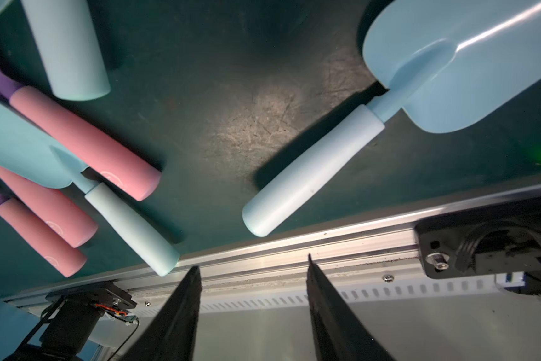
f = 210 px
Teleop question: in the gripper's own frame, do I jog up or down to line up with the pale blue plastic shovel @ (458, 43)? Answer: Up.
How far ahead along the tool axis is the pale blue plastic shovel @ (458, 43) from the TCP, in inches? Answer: Approximately 1.6 inches.
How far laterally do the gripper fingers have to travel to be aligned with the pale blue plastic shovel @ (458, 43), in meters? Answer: Right by 0.088 meters.
